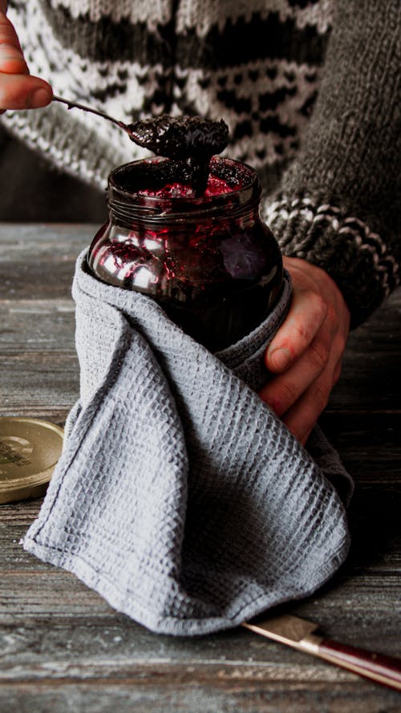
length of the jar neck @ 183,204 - 8 cm.
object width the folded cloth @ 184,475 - 16 cm.
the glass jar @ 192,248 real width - 11 cm.
